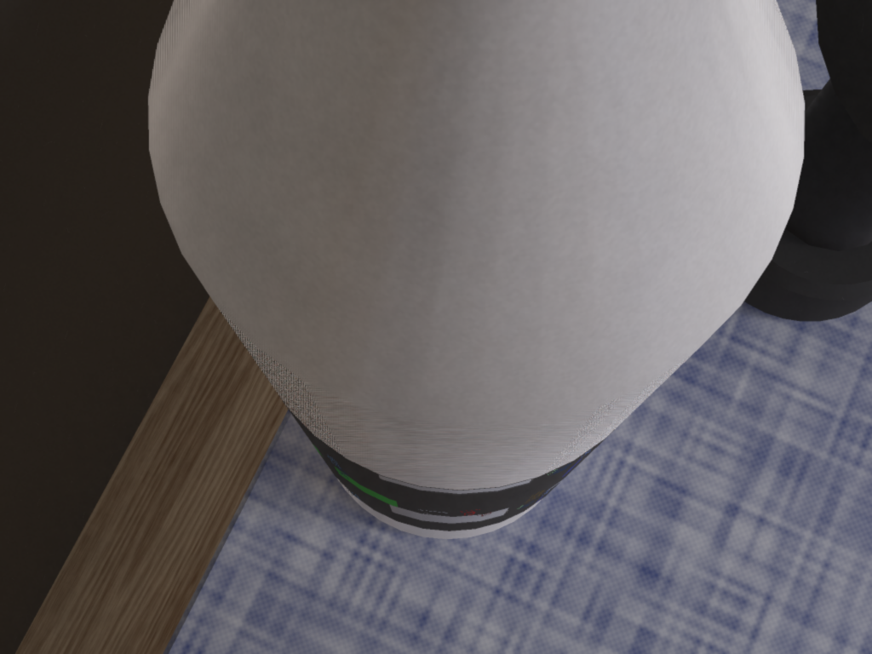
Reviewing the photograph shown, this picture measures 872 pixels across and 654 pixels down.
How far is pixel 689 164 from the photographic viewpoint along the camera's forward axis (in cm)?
11.7

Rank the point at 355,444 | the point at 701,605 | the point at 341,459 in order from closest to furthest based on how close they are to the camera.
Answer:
the point at 355,444, the point at 341,459, the point at 701,605

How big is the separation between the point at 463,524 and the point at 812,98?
18.5cm

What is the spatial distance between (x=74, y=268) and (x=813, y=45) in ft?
1.610

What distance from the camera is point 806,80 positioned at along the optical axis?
1.327 ft

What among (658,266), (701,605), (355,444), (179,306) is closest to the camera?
(658,266)

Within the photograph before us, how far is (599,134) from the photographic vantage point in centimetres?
10.7

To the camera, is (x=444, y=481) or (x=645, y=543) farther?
(x=645, y=543)

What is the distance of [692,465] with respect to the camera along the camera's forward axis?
1.213 ft

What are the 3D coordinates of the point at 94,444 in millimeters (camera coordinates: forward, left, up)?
(898, 276, -96)

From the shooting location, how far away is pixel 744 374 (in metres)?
0.377

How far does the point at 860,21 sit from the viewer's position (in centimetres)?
25.1

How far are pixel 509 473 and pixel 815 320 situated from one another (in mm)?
220

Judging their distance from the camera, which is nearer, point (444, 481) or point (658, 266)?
point (658, 266)

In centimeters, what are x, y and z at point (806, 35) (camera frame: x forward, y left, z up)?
(40.9, -13.7, 10.8)

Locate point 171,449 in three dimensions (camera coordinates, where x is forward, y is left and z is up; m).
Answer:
(0.979, 0.234, -0.108)

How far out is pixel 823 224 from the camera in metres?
0.336

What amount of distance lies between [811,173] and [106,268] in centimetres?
56.0

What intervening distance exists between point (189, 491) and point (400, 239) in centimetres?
89.3

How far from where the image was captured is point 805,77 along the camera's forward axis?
40.5 cm

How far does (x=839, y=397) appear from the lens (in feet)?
1.232

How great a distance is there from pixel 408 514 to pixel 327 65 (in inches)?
7.76

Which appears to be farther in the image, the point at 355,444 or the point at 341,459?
the point at 341,459
